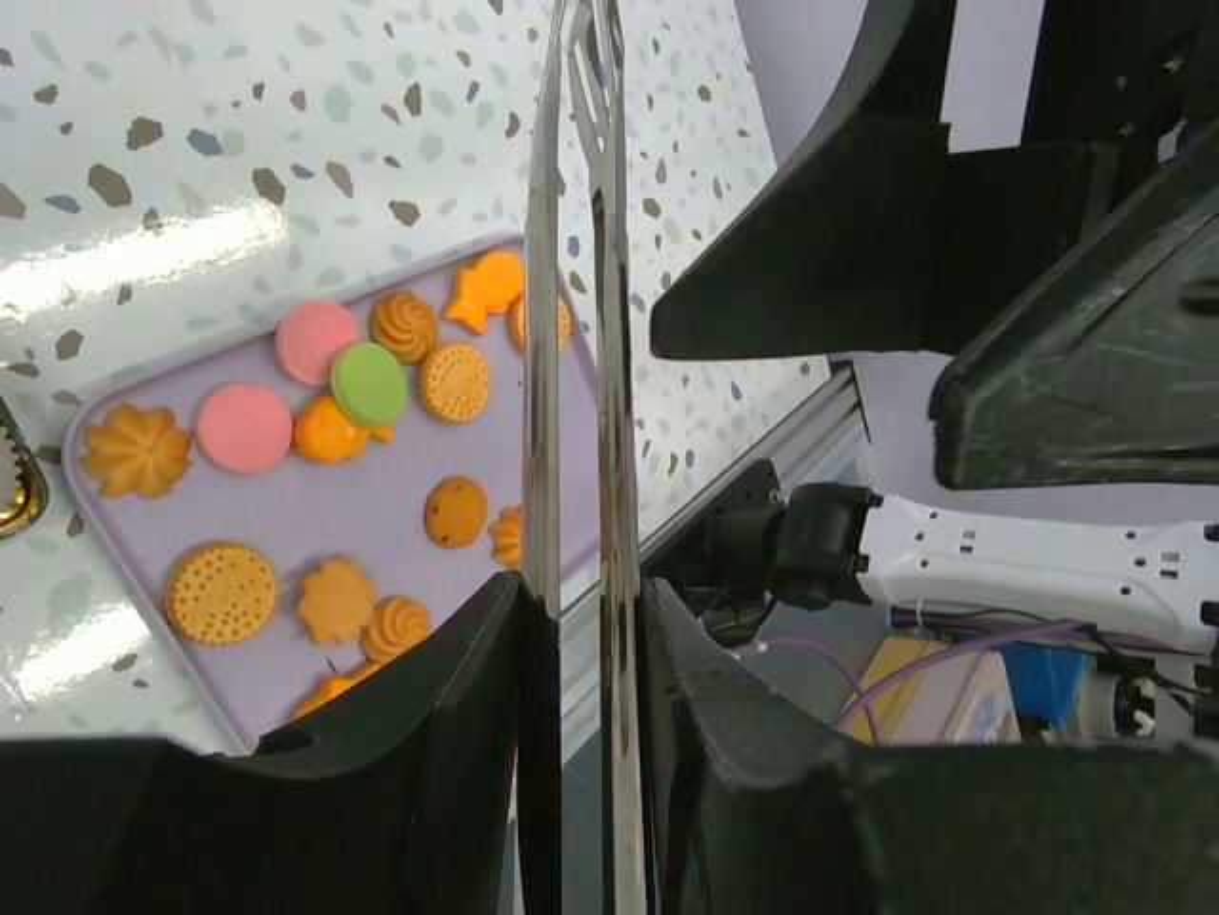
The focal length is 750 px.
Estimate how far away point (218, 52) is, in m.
0.359
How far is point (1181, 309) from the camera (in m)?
0.089
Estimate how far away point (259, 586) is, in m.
0.356
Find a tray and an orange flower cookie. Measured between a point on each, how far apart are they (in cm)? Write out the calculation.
Tray: pixel (301, 513), depth ~ 38.2 cm
Orange flower cookie: pixel (138, 448), depth ~ 32.0 cm
Gap in the image plane ~ 5.6 cm
Depth gap = 38.2 - 32.0 = 6.2 cm
Straight-line distance = sqrt(gap in the image plane**2 + depth gap**2) = sqrt(5.6**2 + 6.2**2) = 8.4 cm
